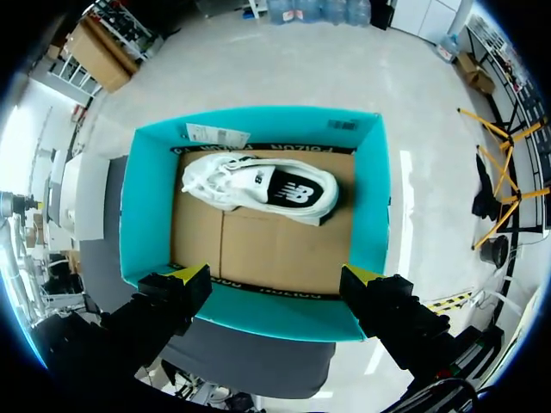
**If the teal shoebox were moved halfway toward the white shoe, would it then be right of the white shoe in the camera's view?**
No.

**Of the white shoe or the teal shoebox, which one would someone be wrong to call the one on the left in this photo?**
The white shoe.

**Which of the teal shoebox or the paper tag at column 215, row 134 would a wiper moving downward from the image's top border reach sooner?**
The paper tag.

